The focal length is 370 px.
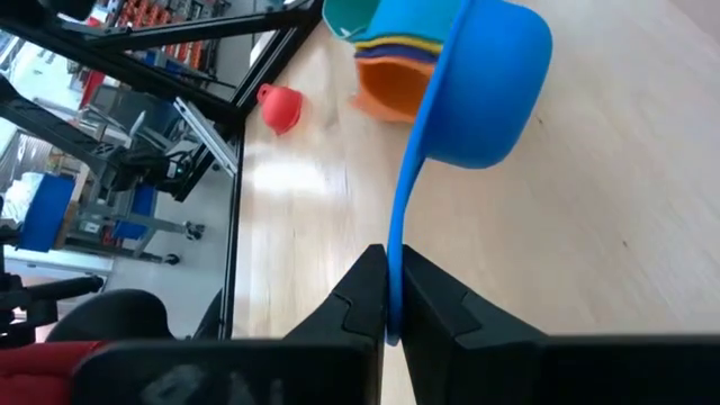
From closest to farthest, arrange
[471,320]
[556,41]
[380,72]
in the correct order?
[471,320] < [556,41] < [380,72]

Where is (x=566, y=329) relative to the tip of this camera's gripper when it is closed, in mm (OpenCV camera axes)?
(85, 41, 54)

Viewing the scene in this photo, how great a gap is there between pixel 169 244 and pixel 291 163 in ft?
11.945

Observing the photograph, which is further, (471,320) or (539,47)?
(539,47)

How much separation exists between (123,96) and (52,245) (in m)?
1.370

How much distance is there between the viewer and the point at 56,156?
319.7 centimetres

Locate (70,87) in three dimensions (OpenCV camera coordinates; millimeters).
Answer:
(-3142, -1221, 3897)

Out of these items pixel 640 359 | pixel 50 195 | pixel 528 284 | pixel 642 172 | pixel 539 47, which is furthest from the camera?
pixel 50 195

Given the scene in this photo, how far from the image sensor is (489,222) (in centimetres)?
21.0

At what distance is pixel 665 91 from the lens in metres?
0.162

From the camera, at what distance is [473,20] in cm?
11.3

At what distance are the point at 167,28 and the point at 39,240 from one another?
3.272m

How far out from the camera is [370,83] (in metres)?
0.258

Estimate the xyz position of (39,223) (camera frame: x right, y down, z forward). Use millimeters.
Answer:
(-2477, 189, 2779)

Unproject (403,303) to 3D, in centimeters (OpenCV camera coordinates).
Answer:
(1.1, 2.6, 8.9)

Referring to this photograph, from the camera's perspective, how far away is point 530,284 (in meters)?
0.182

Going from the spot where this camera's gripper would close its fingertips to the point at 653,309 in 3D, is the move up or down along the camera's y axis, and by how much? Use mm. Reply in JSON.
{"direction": "down", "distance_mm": 26}

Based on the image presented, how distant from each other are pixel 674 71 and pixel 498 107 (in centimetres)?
11.0

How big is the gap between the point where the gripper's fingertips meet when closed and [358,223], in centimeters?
19.7

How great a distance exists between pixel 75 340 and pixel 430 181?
1018 millimetres

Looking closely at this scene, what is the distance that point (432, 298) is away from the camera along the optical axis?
7.1 cm

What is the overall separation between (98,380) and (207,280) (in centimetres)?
313.2

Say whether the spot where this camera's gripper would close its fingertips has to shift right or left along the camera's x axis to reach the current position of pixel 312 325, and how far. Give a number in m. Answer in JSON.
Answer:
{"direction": "left", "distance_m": 0.018}

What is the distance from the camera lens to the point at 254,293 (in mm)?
412

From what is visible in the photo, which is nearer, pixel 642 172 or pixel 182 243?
pixel 642 172

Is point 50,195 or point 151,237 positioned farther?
point 151,237

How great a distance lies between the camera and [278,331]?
35.0 cm
